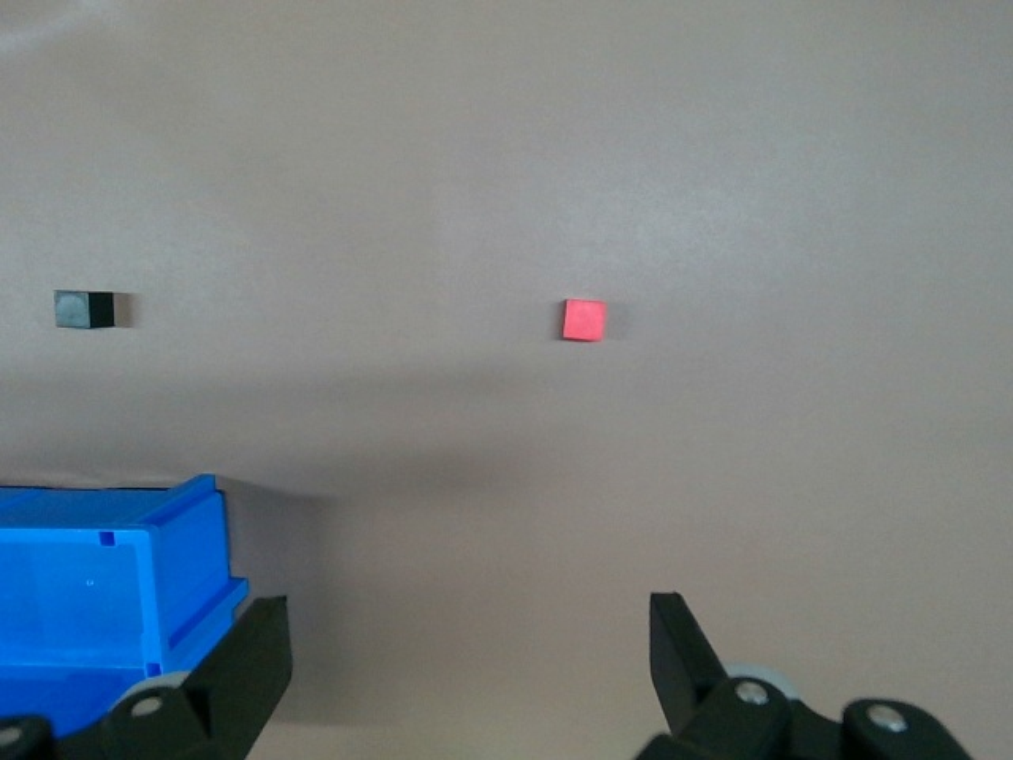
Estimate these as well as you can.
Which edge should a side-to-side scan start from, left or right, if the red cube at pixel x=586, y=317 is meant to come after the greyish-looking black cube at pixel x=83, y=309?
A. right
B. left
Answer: B. left
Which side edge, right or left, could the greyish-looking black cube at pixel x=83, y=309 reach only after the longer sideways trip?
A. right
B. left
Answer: A. right
